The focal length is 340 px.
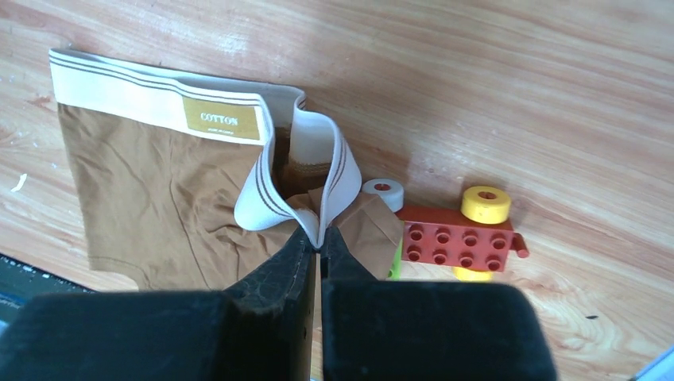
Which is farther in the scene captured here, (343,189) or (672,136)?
(672,136)

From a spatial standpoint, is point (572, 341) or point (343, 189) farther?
point (572, 341)

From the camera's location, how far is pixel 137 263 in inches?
12.62

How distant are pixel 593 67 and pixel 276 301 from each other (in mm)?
203

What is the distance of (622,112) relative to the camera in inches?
7.21

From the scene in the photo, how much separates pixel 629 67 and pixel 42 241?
0.498m

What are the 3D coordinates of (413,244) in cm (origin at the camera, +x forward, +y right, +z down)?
(21.6, 5.1, 3.6)

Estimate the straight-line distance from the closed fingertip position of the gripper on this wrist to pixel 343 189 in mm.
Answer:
21

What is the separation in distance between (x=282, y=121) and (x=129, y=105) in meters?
0.117

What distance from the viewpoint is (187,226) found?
0.914ft

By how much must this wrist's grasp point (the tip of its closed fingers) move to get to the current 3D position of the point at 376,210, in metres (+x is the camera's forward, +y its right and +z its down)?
(0.035, 0.029, -0.006)

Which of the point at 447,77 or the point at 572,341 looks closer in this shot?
the point at 447,77

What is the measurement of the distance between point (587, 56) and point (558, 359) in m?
0.228

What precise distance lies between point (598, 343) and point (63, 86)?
0.436 m

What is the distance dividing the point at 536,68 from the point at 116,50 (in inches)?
10.47

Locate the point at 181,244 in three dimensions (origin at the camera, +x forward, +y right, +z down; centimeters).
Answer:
(29.1, -13.0, 4.8)

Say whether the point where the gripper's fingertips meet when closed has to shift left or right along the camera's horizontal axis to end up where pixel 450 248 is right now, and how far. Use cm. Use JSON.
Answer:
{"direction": "right", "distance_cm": 7.9}

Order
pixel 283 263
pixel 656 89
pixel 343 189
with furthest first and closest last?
pixel 656 89, pixel 343 189, pixel 283 263

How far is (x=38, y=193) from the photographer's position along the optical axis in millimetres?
315

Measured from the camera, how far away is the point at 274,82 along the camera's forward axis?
0.219 m

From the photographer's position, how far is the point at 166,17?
215 mm

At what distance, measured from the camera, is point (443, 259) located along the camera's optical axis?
21.5cm

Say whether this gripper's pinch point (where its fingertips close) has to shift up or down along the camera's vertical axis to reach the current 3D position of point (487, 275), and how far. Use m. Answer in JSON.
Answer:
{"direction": "down", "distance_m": 0.038}

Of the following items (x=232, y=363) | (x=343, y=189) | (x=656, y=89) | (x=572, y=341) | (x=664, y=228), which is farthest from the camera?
(x=572, y=341)

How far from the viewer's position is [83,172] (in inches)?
11.13

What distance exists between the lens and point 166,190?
27.0cm

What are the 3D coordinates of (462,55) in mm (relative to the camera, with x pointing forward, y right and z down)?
(188, 72, -74)
